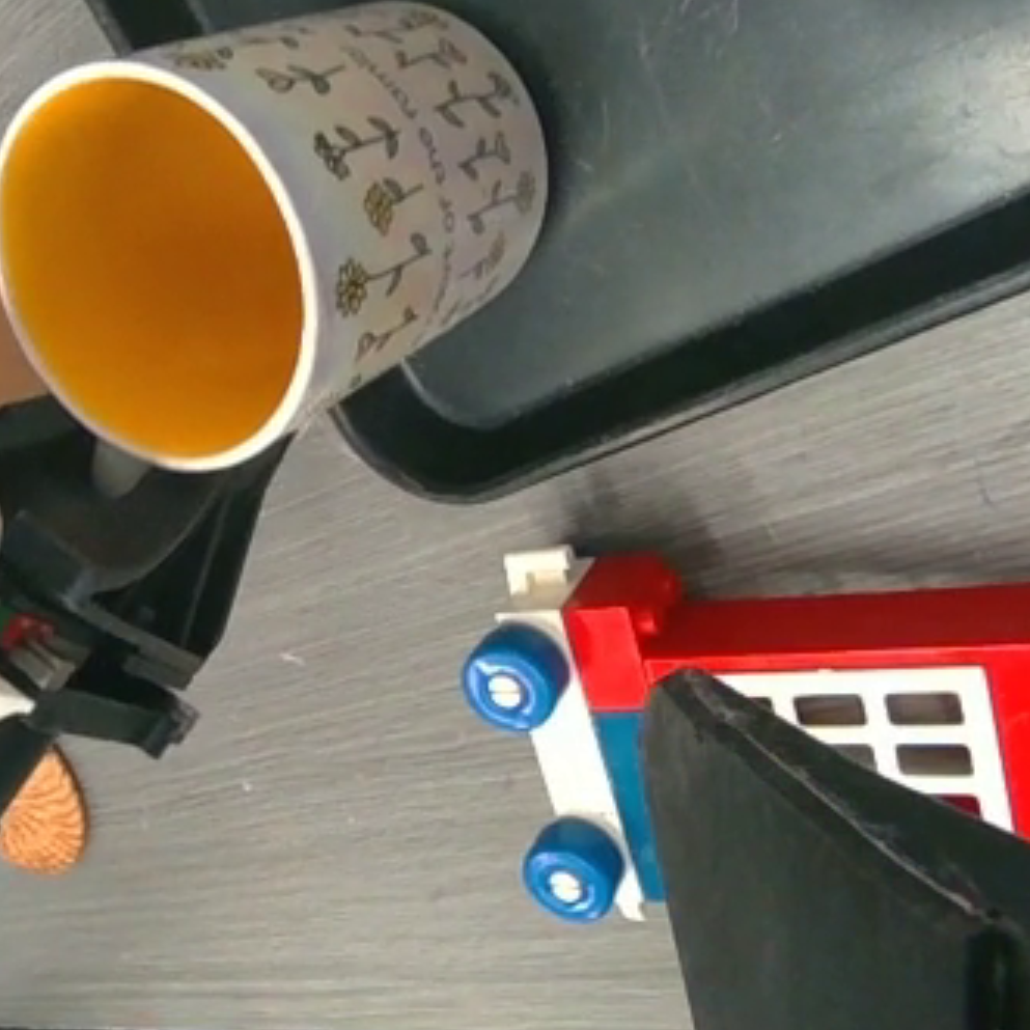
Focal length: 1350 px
the yellow cup at 238,262 estimated length (cm): 13.9
width of the yellow cup at 238,262 in scene (cm): 8.1
depth at the yellow cup at 238,262 (cm): 34.6
distance between the black rectangular tray at 941,7 and the yellow cup at 238,262 (cm): 17.1
sensor-to-black rectangular tray at 941,7 distance (cm): 28.7
